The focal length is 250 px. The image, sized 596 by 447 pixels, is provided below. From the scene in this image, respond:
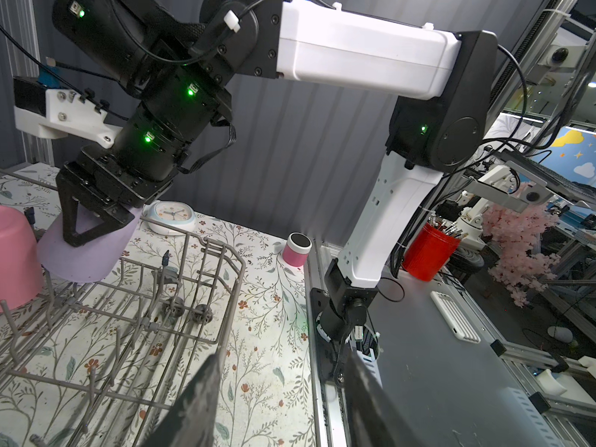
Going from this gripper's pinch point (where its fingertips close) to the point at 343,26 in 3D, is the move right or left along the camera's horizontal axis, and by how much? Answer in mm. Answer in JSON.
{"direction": "right", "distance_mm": 47}

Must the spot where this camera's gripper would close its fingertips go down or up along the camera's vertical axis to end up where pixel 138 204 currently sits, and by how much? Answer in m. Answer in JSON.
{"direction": "up", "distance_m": 0.068}

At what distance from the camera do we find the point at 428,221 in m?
0.77

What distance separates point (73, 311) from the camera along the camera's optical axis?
352 mm

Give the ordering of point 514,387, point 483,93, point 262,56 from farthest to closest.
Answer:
point 514,387 > point 483,93 > point 262,56

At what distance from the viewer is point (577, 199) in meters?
0.52

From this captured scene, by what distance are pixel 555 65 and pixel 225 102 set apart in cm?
70.3

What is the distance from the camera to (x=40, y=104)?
0.21 m

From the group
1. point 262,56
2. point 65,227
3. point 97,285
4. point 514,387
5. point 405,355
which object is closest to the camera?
point 262,56

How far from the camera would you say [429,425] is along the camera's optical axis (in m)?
0.43

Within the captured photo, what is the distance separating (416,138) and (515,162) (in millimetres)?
412

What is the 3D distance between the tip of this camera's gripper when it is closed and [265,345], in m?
0.37

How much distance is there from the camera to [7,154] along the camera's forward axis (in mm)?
542

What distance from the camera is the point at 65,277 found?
0.26 meters

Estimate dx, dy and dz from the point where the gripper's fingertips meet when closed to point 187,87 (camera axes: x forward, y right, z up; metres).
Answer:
(0.118, -0.090, 0.161)

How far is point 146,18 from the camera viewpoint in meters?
0.19

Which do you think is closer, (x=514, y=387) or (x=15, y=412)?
(x=15, y=412)

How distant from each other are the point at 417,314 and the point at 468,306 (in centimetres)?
25.2

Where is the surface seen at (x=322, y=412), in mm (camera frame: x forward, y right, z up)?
(382, 36, -266)

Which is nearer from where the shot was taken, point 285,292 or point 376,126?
point 285,292

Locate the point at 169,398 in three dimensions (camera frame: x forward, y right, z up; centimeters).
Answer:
(31.7, -16.9, -21.4)

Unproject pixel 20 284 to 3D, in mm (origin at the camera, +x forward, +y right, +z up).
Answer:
(283, -340, -69)

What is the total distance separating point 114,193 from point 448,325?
76.5 cm

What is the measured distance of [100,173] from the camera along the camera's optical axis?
0.21m

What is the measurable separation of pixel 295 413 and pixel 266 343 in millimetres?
106

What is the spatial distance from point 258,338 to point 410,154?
14.11 inches

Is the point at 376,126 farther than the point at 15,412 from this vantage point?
Yes
